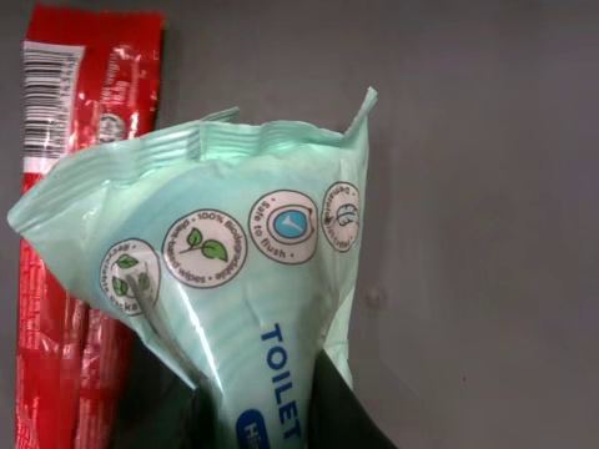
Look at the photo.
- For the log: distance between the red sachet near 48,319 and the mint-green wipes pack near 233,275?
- around 60 mm
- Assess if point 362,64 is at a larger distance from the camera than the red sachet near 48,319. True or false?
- true
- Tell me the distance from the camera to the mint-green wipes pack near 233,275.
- around 79 mm
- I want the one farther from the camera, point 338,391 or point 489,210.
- point 489,210
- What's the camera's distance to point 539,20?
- around 148 mm
